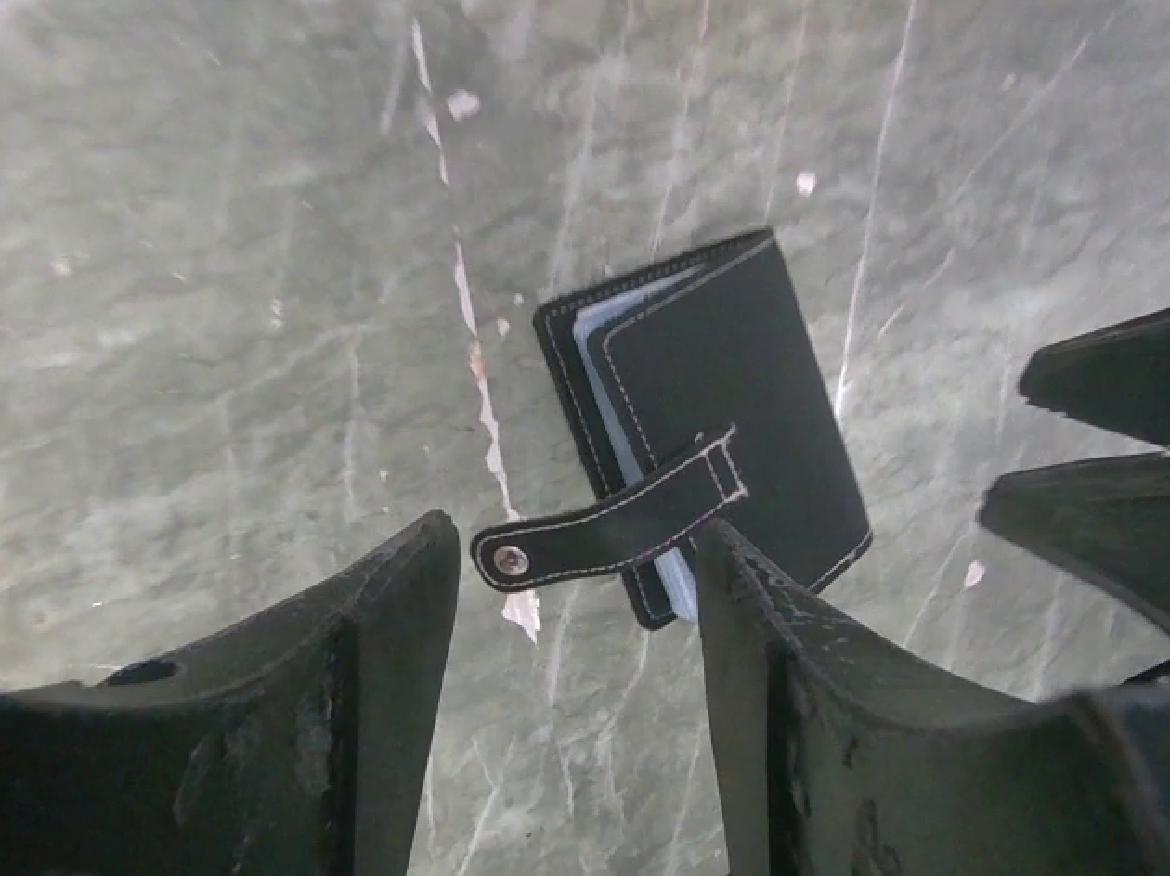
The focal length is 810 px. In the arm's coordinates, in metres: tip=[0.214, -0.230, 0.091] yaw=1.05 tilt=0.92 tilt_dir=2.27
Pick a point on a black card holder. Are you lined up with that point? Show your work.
Black card holder: at (695, 357)
Spot straight below the gripper: (464, 485)
Gap right in the image ≈ 0.057 m
Gap up in the image ≈ 0.036 m
Image right, in the arm's axes = (cos(yaw), sin(yaw)) = (cos(1.05), sin(1.05)) = (0.498, 0.867)
Image up, in the arm's axes = (-sin(yaw), cos(yaw)) = (-0.867, 0.498)
Move = gap right × image right + gap up × image up = 0.057 × (0.498, 0.867) + 0.036 × (-0.867, 0.498) = (-0.003, 0.067) m
New position = tip + move = (0.214, -0.230) + (-0.003, 0.067) = (0.211, -0.163) m
Distance to move = √((-0.003)² + 0.067²) = 0.067 m
Lined up (within 0.02 m)? 0.067 ≥ 0.02, so no
